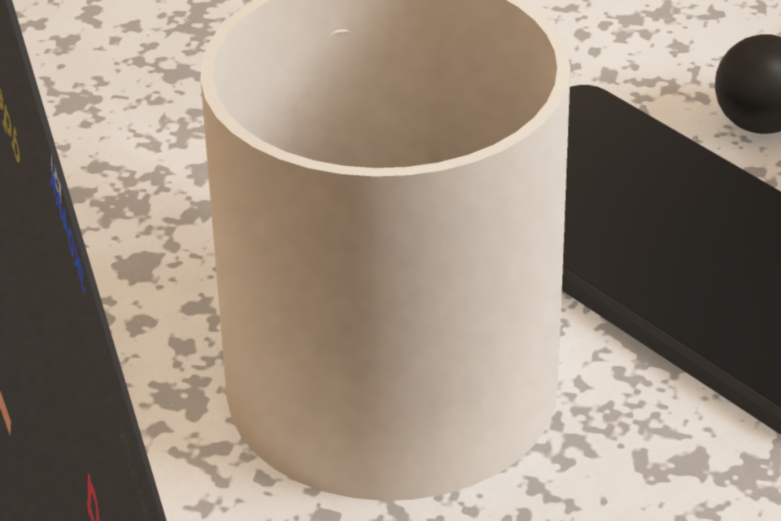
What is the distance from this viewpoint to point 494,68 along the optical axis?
58.6cm

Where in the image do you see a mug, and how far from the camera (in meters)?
(388,268), 0.532 meters

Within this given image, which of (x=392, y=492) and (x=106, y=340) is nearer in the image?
(x=106, y=340)

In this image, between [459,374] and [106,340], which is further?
[459,374]

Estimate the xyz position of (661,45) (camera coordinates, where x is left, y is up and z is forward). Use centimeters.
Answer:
(-8.5, 6.8, 73.3)

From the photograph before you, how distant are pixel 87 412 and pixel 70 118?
0.29 meters

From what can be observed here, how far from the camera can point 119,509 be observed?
445 millimetres

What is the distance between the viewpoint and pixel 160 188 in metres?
0.68

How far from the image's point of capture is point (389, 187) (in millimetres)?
517

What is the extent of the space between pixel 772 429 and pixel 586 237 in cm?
8.3

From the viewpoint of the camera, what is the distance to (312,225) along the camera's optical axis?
528 mm

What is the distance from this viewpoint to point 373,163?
61.7 centimetres

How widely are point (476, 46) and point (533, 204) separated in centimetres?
6.2

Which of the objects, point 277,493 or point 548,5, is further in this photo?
point 548,5

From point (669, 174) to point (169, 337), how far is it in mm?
152

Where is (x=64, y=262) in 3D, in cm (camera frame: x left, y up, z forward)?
(6.0, 0.0, 43.0)

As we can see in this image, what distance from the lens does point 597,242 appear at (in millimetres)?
643

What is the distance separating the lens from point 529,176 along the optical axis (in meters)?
0.53
